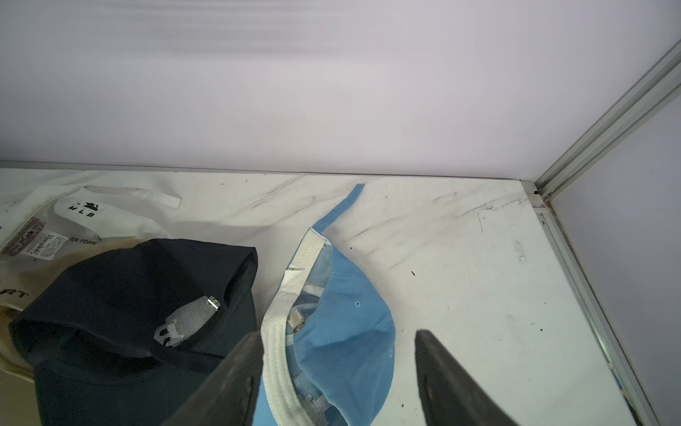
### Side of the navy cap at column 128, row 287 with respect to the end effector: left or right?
Left.

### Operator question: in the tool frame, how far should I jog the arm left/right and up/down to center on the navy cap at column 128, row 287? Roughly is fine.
Left 25 centimetres / down 12 centimetres.

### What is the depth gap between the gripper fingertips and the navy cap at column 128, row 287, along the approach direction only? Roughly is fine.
Approximately 15 centimetres.

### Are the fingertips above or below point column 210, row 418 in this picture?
Above.

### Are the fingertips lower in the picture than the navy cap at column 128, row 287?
Yes.

